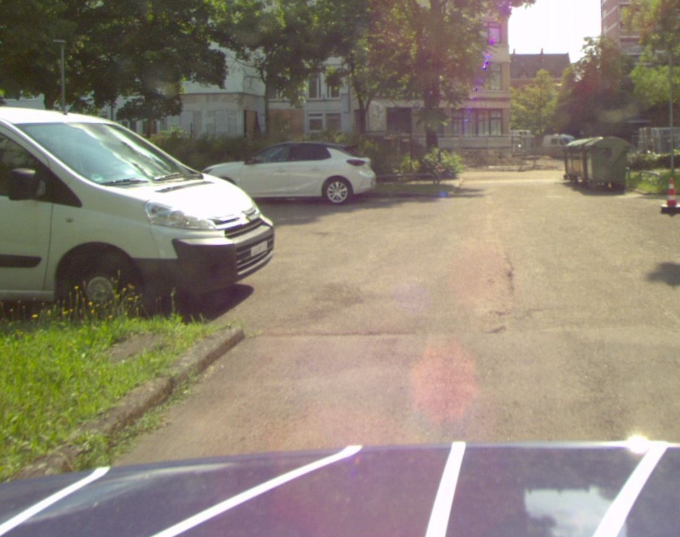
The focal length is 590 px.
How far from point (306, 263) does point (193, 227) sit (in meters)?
2.86

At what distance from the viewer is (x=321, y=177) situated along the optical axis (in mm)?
13243

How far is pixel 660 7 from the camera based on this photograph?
18.7 meters

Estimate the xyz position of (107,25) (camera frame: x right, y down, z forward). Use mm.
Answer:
(-7894, -8505, 21441)

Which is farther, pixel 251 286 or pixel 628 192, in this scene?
pixel 628 192

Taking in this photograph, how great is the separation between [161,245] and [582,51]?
61174 millimetres

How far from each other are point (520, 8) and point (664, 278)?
59.1ft

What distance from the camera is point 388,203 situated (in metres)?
14.4

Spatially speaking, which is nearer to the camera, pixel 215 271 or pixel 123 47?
pixel 215 271

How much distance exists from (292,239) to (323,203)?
5107 mm

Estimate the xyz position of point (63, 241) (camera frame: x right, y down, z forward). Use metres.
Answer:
(-2.08, -0.26, 5.25)

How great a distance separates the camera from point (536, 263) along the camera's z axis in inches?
309

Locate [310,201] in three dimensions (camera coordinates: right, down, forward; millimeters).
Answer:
(-539, -1501, 13467)

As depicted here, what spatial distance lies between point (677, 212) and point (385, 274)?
8.19 meters

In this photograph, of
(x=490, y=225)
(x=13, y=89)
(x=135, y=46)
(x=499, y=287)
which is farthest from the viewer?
(x=13, y=89)

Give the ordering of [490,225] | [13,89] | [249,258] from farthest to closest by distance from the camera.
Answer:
[13,89] → [490,225] → [249,258]

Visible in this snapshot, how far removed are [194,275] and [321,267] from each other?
2956 mm

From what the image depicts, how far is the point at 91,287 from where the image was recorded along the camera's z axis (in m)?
5.29

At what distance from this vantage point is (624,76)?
176 feet

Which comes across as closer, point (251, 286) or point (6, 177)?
point (6, 177)

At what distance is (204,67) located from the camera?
68.2ft

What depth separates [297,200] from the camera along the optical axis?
531 inches

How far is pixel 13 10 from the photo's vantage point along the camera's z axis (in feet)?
65.0
